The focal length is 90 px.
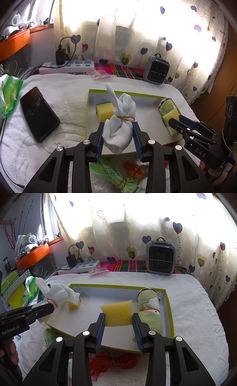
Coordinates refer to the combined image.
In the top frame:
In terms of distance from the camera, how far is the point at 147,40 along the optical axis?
372mm

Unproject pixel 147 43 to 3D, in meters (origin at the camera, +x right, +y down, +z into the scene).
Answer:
(0.151, -0.293, 0.387)

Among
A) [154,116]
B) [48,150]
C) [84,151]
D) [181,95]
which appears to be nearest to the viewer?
[84,151]

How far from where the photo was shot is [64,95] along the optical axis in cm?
21.8

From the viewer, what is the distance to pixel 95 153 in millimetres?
67

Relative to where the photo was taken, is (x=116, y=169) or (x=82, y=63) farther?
(x=82, y=63)

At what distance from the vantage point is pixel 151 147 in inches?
2.74

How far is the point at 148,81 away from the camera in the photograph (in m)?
0.407

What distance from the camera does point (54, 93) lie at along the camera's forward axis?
0.703 feet

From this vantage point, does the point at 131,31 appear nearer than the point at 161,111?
No

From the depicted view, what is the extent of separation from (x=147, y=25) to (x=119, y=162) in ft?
1.782

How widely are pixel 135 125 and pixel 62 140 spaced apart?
144 millimetres

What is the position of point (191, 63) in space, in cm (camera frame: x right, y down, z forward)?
(58.8, -29.7, 51.1)

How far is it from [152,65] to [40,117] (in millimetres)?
432

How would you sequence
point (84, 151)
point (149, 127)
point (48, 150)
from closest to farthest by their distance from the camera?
point (84, 151), point (48, 150), point (149, 127)

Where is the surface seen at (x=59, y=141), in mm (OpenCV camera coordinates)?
(-115, 80, 139)

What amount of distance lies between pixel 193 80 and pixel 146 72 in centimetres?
65.4

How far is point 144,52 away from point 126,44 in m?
0.103

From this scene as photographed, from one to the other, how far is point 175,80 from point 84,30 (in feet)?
2.283

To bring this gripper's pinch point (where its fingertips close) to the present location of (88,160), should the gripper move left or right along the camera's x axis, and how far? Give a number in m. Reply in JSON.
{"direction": "left", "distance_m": 0.025}

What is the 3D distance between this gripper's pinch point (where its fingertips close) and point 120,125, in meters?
0.025

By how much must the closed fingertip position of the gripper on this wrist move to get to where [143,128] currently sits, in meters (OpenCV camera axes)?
(0.062, 0.033, 0.079)

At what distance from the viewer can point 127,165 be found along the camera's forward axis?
0.452ft

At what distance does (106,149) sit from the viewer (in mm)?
154

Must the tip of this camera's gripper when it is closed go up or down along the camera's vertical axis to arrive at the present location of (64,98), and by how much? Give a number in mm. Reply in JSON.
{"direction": "up", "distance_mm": 41}

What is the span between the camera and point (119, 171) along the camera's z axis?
12.5 cm

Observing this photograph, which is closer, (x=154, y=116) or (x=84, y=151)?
(x=84, y=151)
